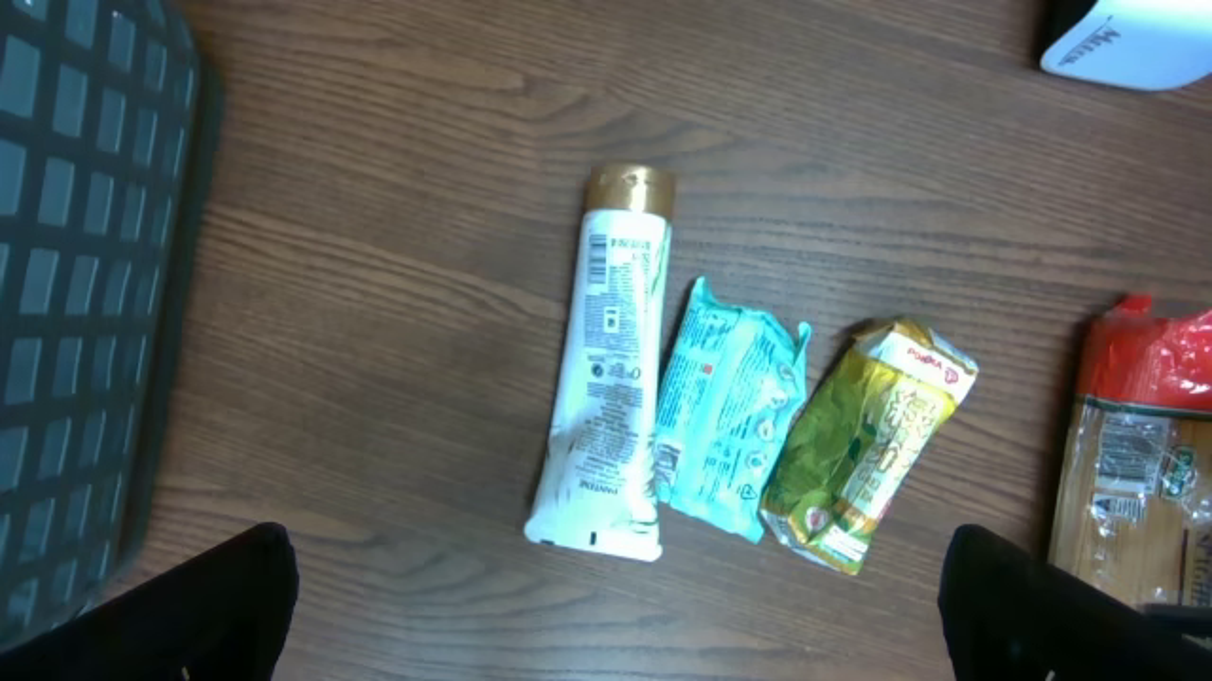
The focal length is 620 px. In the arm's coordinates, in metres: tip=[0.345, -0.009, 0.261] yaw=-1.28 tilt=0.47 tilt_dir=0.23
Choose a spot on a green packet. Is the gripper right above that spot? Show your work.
Green packet: pixel (733, 384)
Spot straight below the gripper: (592, 410)
Offset right in the image ≈ 0.078 m
Offset up in the image ≈ 0.014 m
Image right, in the arm's axes = (cos(yaw), sin(yaw)) = (cos(-1.28), sin(-1.28)) = (0.287, -0.958)
Image up, in the arm's axes = (-sin(yaw), cos(yaw)) = (0.958, 0.287)
Move = offset right × image right + offset up × image up = 0.078 × (0.287, -0.958) + 0.014 × (0.958, 0.287) = (0.036, -0.071) m
New position = tip + move = (0.345, -0.009) + (0.036, -0.071) = (0.381, -0.080) m
Distance to move = √(0.036² + (-0.071)²) = 0.080 m
Lined up (within 0.02 m)? 0.080 ≥ 0.02, so no
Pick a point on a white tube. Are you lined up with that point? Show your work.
White tube: pixel (595, 498)
Spot straight below the gripper: (592, 410)
Offset right in the image ≈ 0.002 m
Offset up in the image ≈ -0.048 m
Image right, in the arm's axes = (cos(yaw), sin(yaw)) = (cos(-1.28), sin(-1.28)) = (0.287, -0.958)
Image up, in the arm's axes = (-sin(yaw), cos(yaw)) = (0.958, 0.287)
Move = offset right × image right + offset up × image up = 0.002 × (0.287, -0.958) + (-0.048) × (0.958, 0.287) = (-0.045, -0.016) m
New position = tip + move = (0.345, -0.009) + (-0.045, -0.016) = (0.300, -0.025) m
Distance to move = √((-0.045)² + (-0.016)²) = 0.048 m
Lined up (within 0.02 m)? 0.048 ≥ 0.02, so no
